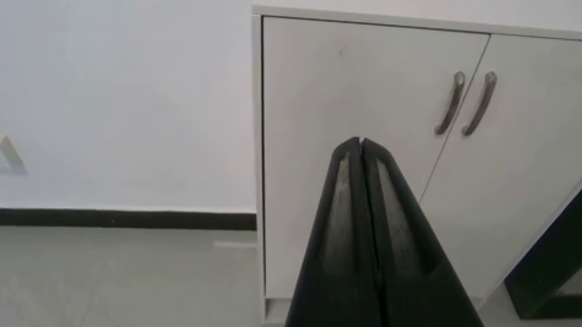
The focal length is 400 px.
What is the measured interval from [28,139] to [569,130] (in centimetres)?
98.7

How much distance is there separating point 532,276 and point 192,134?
83.4cm

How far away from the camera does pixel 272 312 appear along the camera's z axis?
3.020 feet

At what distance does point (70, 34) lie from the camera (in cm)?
71.6

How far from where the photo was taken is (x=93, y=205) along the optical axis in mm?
1030

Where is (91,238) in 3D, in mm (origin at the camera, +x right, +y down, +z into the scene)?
(-498, 188, 1051)

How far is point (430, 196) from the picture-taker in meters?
0.585

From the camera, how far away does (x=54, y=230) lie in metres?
1.061

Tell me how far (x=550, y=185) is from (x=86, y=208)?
1015 millimetres

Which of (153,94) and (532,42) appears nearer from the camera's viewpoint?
(532,42)

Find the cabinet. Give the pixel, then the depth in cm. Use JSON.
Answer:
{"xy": [342, 78], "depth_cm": 43.4}

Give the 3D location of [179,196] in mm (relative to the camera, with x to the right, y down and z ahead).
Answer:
(-268, 80, 1004)

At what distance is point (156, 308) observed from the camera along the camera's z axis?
3.089 ft

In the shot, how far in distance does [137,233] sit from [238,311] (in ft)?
1.113

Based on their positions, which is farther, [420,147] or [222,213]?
[222,213]

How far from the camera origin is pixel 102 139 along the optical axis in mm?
877

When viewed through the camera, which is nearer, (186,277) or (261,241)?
(261,241)

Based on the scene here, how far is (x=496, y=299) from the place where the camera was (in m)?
0.972
